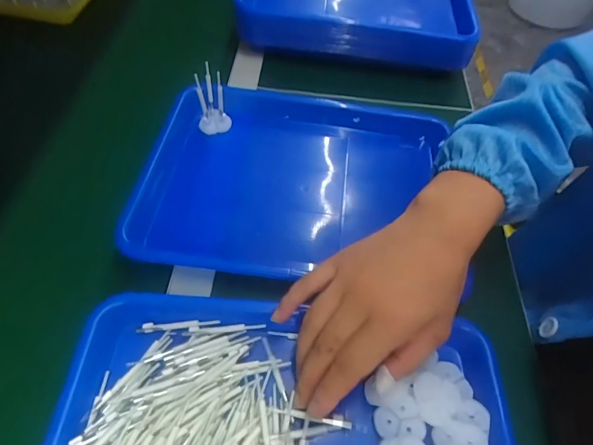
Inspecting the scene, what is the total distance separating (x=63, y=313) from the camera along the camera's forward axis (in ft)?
2.479

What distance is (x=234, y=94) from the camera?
1.571ft

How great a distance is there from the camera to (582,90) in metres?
0.315

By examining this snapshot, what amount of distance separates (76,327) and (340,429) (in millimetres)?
654

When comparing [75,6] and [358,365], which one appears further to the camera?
[75,6]

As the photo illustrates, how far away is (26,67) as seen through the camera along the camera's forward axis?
62.1cm

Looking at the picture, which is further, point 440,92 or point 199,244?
point 440,92

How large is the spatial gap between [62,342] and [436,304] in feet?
2.420

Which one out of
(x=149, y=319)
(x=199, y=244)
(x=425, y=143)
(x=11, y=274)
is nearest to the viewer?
(x=149, y=319)

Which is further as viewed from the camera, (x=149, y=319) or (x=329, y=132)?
(x=329, y=132)

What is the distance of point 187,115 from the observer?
45.9cm

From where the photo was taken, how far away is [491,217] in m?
0.296

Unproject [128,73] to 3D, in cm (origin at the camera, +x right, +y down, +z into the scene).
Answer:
(-28.3, -25.2, 66.7)

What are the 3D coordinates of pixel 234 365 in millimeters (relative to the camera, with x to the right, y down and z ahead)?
(-49, 113, 313)

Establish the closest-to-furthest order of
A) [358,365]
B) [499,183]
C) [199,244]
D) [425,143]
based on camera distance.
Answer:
[358,365], [499,183], [199,244], [425,143]

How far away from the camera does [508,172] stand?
30.2 centimetres

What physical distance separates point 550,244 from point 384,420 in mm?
245

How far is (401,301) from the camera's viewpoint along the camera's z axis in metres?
0.270

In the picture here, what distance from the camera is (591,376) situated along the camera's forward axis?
267mm

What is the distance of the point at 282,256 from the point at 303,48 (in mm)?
311

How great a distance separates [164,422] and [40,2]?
0.614 metres

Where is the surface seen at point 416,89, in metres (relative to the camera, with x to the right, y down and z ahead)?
(0.179, -0.198, 0.587)

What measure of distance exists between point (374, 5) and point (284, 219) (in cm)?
41.3
